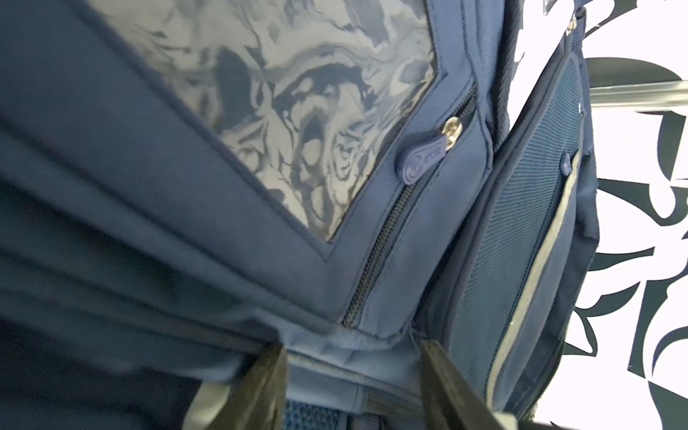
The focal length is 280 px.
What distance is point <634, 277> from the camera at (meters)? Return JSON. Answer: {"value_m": 0.522}
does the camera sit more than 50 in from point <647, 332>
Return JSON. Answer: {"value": false}
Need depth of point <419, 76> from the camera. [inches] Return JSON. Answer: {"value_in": 4.2}
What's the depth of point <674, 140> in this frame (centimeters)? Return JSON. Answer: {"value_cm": 48.9}
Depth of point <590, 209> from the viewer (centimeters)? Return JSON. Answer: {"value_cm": 29.4}
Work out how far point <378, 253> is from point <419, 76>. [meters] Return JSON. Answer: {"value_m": 0.068}
